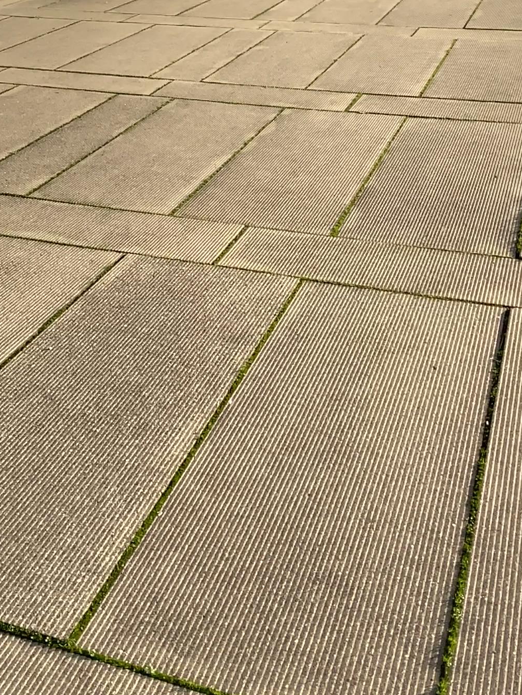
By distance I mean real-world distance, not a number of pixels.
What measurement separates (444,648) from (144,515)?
1419 millimetres

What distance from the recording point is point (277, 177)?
3.94m

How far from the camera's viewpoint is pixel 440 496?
2.10 meters

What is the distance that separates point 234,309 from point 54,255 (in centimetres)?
87

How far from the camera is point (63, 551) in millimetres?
1954

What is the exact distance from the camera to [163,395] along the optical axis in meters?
2.47

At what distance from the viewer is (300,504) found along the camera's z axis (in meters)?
2.08

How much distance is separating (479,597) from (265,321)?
1.27 m

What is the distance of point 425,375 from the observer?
2.54m

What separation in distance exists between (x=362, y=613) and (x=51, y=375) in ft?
4.14

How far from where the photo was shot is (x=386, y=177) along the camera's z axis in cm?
391

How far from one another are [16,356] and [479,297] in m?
1.61

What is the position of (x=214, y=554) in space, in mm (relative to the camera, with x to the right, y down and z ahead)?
(-107, 480, 1953)

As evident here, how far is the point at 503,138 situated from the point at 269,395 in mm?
2548

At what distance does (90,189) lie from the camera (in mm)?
3870

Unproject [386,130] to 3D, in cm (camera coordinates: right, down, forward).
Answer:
(69, -120, 447)

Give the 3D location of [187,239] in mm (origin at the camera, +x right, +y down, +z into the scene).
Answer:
(-303, -446, 3376)

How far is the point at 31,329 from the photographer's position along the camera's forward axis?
282 cm
